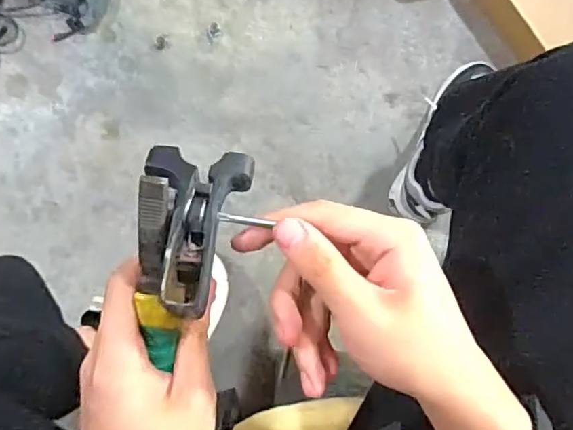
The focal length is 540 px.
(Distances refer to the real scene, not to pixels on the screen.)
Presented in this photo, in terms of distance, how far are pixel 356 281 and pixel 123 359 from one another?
4.64 inches

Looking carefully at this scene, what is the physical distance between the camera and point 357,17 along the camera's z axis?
32.38 inches

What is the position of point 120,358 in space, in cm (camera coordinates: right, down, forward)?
(-7.6, 6.6, 27.9)

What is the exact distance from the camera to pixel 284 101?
0.822 metres

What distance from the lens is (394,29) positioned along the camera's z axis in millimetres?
826

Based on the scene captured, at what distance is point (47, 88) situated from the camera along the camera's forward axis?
32.61 inches

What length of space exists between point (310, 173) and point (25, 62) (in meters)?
0.452

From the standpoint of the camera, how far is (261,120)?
2.696ft

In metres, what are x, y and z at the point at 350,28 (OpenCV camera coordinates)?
(0.104, -0.298, 0.823)

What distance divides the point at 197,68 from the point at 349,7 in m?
0.256

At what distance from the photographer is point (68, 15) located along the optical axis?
826mm

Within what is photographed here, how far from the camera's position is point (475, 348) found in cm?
28.0

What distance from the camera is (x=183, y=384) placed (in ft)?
0.960

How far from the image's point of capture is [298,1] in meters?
0.827

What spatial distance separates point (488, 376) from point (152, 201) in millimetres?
188

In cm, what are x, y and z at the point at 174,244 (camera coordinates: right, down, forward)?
(-4.9, 1.1, 25.6)
